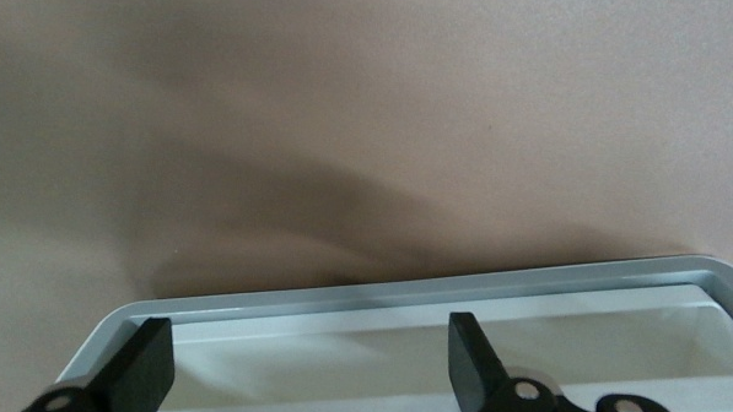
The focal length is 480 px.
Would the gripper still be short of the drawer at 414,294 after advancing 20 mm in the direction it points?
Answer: yes
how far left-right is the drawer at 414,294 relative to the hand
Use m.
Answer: It comes to 0.041 m to the right.
